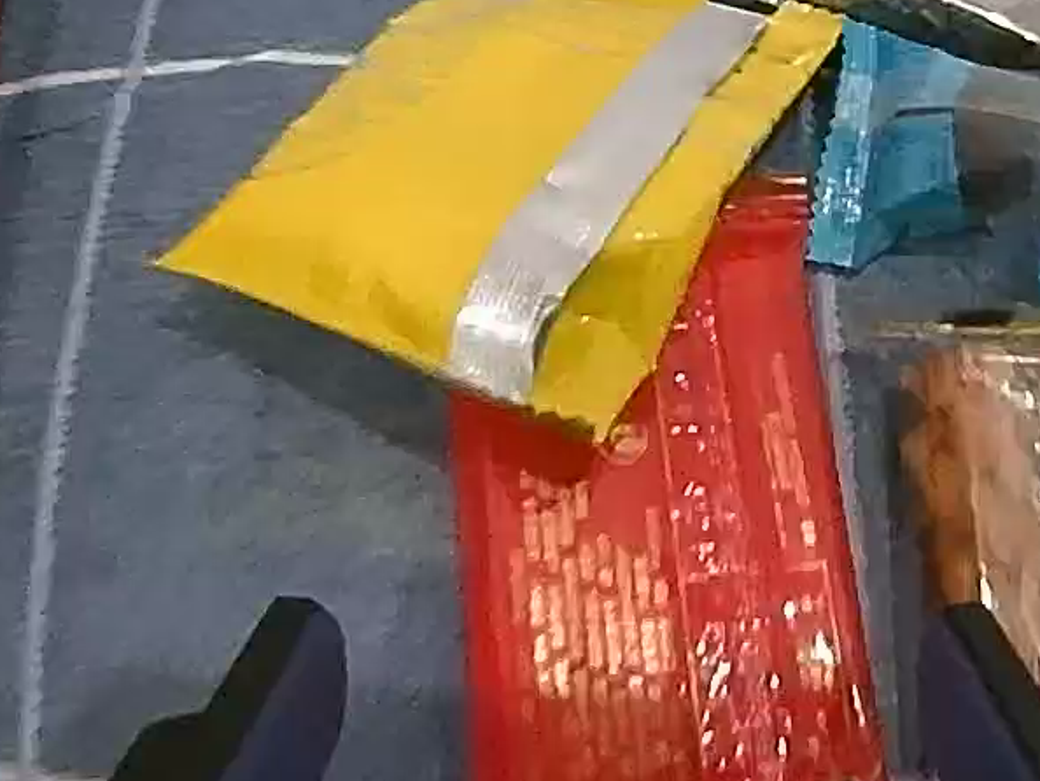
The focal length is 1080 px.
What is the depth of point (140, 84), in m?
0.180
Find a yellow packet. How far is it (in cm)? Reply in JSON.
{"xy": [505, 186], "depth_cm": 14.8}
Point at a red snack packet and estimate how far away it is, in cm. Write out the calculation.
Location: (669, 661)
Edges: (464, 587), (846, 532)
Size in the image = √((846 - 464)² + (587 - 532)²) = 386 px
True size ≈ 5.3 cm
Depth = focal length · true size / size in the image = 1080 · 5.3 / 386 = 14.8 cm
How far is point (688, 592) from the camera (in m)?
0.141
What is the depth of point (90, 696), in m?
0.138
